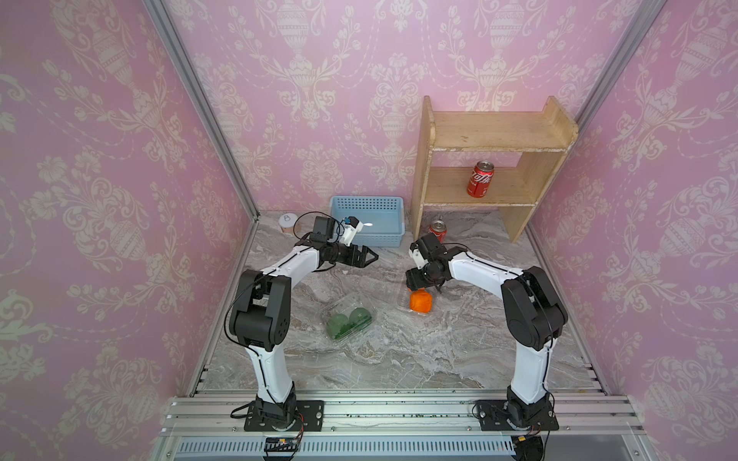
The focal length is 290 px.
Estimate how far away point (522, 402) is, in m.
0.645
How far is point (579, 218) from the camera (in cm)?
96.8
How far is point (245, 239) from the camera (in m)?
1.208
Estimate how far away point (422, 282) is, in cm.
87.8
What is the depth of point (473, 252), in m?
1.098
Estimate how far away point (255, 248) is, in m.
1.112
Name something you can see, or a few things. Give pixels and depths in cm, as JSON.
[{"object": "red cola can on shelf", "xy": [478, 187], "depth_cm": 94.9}, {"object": "wooden two-tier shelf", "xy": [518, 191], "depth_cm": 99.8}]
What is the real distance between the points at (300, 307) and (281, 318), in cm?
44.7
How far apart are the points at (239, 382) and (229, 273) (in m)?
0.430
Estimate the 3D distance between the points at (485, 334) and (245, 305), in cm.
71.4
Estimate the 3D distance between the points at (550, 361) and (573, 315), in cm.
24.1
